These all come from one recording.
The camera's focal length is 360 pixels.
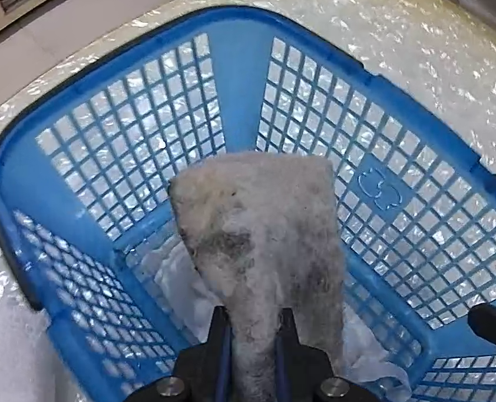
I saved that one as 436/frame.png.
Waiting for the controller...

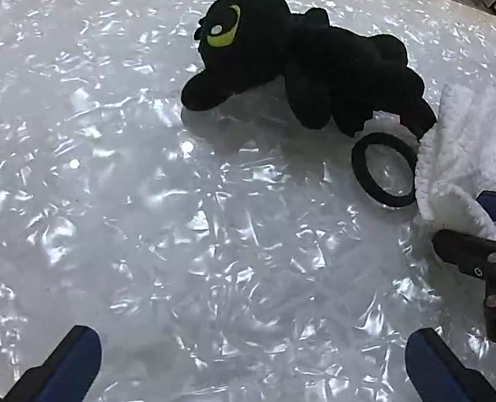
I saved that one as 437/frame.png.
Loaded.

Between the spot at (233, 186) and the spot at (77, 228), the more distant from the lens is the spot at (233, 186).
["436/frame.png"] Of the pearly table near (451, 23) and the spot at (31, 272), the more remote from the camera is the pearly table near (451, 23).
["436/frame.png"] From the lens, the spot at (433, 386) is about 185 millimetres away.
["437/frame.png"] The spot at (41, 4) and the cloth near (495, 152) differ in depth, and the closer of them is the cloth near (495, 152).
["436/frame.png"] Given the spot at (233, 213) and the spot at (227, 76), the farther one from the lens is the spot at (227, 76).
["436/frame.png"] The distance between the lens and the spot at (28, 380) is 178 millimetres.
